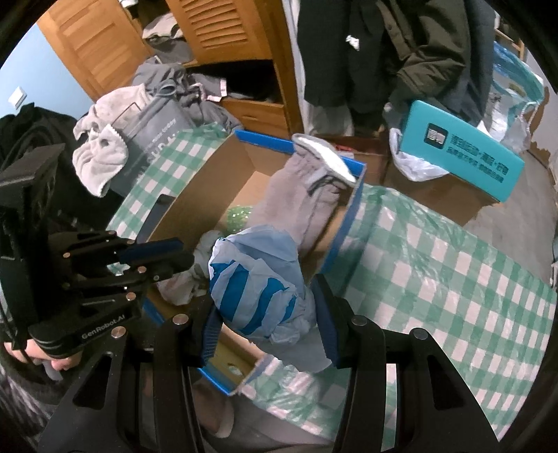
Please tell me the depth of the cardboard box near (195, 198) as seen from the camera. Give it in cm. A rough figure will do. 33 centimeters.
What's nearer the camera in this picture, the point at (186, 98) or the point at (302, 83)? The point at (302, 83).
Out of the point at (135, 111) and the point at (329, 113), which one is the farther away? The point at (329, 113).
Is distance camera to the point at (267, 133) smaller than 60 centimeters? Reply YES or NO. NO.
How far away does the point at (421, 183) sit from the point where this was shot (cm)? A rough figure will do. 48 centimeters.
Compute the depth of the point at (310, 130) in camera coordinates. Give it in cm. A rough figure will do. 73 centimeters.
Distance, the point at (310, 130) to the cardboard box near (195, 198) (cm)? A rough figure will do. 57 centimeters.
